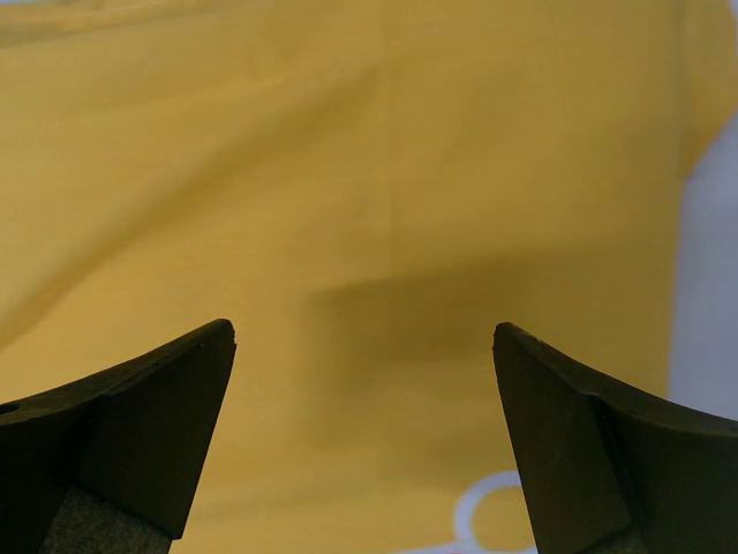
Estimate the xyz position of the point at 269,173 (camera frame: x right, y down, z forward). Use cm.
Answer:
(-4.4, -4.0, 18.0)

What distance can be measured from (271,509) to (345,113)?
0.174 meters

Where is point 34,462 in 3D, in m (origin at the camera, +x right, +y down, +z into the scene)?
(-0.050, 0.027, 0.064)

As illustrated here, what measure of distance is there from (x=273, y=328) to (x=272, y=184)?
59 mm

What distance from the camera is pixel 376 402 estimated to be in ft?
0.623

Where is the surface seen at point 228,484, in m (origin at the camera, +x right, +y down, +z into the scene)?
(-0.068, 0.095, 0.203)

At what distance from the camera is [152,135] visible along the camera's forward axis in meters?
0.191

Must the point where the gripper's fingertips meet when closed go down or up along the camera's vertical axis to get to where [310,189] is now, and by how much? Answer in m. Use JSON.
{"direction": "up", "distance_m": 0.053}

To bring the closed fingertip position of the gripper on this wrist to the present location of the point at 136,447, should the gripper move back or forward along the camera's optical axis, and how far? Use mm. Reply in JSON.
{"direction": "back", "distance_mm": 58}

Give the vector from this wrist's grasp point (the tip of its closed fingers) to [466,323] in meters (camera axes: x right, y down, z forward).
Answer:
(0.041, 0.001, 0.033)

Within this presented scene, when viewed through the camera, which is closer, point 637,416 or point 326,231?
point 637,416

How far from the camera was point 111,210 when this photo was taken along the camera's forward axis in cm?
20.0

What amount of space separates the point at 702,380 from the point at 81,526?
28.0 cm

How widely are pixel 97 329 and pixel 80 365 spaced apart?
0.019m

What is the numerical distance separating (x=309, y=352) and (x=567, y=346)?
0.104 m

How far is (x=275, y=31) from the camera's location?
0.174m

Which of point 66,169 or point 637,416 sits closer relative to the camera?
point 637,416

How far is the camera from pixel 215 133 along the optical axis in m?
0.183

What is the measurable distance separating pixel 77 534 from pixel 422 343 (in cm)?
13.0

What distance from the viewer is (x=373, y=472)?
0.193 m

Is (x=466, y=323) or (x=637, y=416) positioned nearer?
(x=637, y=416)

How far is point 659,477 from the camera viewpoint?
0.061m

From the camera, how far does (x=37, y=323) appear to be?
0.208 metres

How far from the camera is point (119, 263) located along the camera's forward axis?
203 millimetres

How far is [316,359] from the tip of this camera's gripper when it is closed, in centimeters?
4.9
